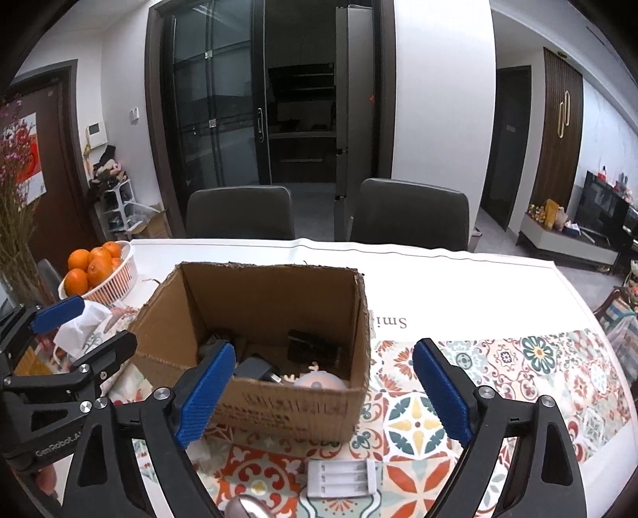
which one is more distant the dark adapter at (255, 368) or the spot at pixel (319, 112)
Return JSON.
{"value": "spot at pixel (319, 112)"}
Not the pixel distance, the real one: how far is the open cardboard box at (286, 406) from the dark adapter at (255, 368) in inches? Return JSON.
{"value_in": 5.4}
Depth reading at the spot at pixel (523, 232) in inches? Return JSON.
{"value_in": 76.2}
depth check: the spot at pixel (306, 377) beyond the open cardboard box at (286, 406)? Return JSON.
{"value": true}
